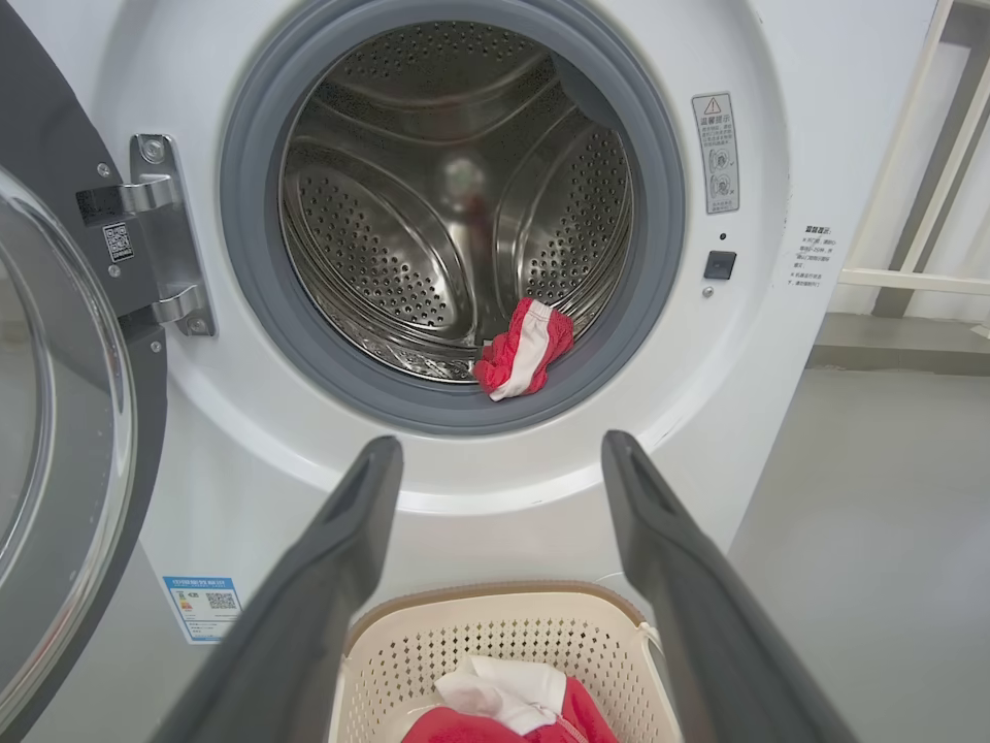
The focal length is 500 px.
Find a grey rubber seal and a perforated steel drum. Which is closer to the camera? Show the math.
Grey rubber seal: pixel (423, 406), depth: about 43.7 cm
Perforated steel drum: pixel (456, 194), depth: about 68.0 cm
Comparison: 43.7 < 68.0
Closer: grey rubber seal
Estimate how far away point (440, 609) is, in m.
0.494
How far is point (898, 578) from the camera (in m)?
0.738
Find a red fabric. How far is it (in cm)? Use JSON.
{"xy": [492, 369], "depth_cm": 46.1}
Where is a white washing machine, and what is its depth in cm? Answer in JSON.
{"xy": [226, 207], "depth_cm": 33.7}
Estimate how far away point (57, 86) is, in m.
0.239
